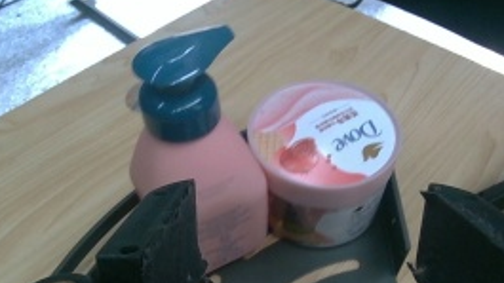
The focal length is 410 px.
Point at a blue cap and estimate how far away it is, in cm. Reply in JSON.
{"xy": [177, 99], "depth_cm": 18.6}
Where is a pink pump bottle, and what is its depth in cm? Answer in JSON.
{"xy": [193, 147], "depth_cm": 20.0}
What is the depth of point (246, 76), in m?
0.406
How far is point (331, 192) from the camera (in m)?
0.234
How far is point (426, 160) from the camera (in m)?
0.340
